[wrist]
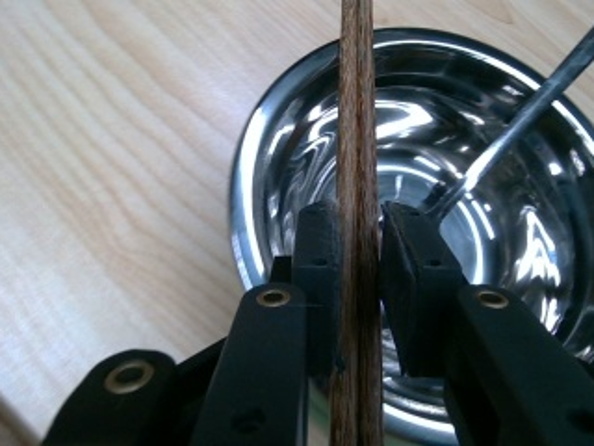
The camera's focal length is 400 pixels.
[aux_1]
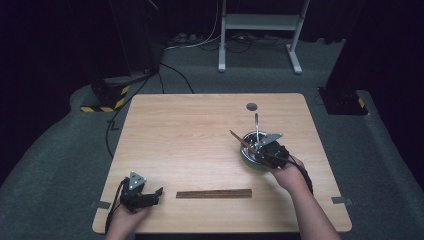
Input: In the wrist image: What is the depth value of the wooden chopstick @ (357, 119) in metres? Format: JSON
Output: {"estimate_m": 0.116}
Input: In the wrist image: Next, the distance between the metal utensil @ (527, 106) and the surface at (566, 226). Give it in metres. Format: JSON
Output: {"estimate_m": 0.047}
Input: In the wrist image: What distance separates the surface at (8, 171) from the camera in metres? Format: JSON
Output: {"estimate_m": 0.163}
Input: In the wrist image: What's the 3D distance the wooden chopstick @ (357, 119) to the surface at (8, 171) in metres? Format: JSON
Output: {"estimate_m": 0.138}
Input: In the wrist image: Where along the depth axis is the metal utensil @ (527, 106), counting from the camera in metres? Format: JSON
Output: {"estimate_m": 0.141}
